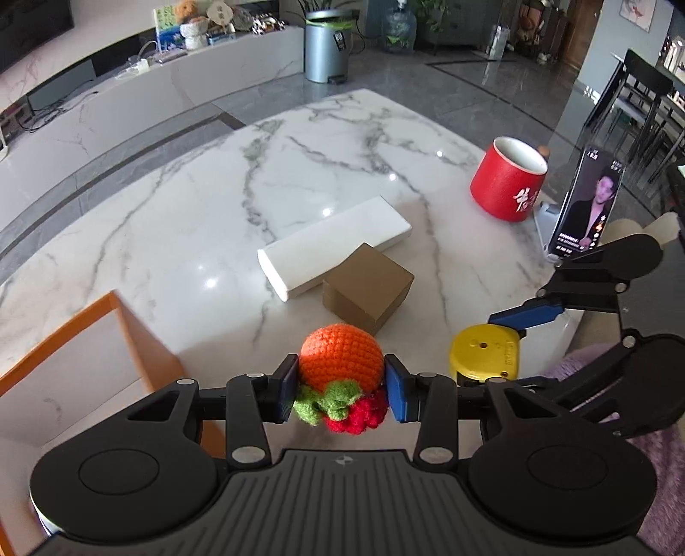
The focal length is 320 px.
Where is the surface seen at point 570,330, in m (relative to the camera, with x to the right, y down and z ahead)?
(0.269, 0.053, 0.306)

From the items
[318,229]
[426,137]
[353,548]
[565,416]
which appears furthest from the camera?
[426,137]

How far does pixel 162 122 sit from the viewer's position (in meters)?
1.25

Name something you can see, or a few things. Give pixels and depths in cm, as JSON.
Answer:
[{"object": "open orange box", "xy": [77, 342], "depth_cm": 16.5}, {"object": "brown box", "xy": [367, 288], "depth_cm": 26.5}, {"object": "crocheted orange toy", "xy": [341, 358], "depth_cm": 13.0}, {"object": "marble table", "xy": [214, 205], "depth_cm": 37.1}]

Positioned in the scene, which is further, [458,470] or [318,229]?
[318,229]

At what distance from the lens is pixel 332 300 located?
0.28 meters

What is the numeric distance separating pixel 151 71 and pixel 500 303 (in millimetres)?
1603

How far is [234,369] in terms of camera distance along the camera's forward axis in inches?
10.36

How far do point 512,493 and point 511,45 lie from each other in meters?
4.41

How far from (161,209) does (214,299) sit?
173mm

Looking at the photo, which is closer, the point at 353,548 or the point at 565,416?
the point at 353,548

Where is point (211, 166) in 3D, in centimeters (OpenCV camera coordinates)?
(-19.2, -17.3, 41.5)

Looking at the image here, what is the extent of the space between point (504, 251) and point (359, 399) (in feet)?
1.03

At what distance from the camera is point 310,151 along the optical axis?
44.4cm

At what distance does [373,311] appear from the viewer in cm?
25.3

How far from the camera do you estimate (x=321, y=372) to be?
130 millimetres

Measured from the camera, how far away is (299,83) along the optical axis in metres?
1.50

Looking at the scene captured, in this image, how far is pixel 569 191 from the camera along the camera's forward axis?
298 mm
